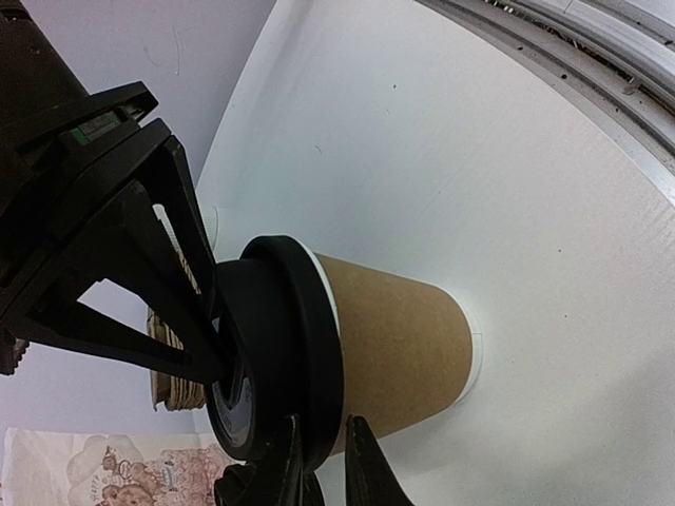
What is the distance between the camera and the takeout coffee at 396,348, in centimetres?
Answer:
Looks like 10.9 cm.
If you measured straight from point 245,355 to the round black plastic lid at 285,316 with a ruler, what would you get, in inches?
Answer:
About 0.6 in apart.
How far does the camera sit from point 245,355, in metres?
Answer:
Estimated at 0.090 m.
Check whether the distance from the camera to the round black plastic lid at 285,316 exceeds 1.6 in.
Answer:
yes
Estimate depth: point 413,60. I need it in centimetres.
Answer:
Depth: 20.9 cm.
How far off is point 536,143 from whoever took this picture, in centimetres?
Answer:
It's 13.6 cm away.
